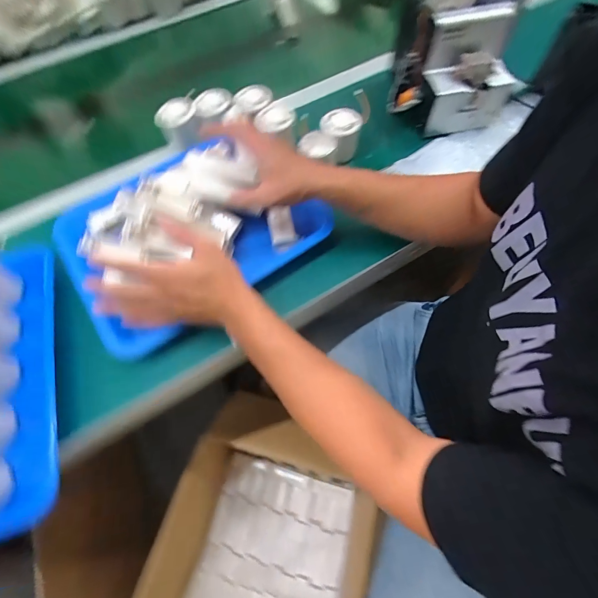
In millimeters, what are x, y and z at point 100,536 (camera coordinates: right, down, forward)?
(-400, 479, 656)

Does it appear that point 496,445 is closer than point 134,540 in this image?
Yes

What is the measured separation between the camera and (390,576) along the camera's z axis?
444 mm

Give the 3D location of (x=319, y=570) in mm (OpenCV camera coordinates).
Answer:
(47, 612, 734)

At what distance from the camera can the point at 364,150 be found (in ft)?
1.786

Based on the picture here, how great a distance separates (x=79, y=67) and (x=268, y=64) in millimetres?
486

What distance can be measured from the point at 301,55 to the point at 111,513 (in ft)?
3.429

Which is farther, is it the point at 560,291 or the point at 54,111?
the point at 54,111

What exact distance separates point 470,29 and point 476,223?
28.0cm

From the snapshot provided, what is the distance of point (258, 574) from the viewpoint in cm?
72.5

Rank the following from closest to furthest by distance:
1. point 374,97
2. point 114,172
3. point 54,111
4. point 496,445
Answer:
point 496,445 → point 114,172 → point 374,97 → point 54,111

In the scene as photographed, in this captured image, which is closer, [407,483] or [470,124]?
[407,483]

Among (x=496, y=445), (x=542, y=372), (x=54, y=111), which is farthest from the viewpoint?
(x=54, y=111)

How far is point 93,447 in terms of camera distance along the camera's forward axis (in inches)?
15.89

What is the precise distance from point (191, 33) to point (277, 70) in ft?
1.006

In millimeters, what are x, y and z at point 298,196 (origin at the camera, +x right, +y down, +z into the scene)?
(-1, -119, 376)

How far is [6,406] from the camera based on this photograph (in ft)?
1.227

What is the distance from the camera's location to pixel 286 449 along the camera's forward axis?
25.09 inches

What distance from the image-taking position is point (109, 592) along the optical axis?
630 millimetres

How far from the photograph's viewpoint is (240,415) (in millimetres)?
696

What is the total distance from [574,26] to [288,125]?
1.513 ft

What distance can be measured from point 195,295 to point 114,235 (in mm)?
203

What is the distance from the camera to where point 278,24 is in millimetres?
699
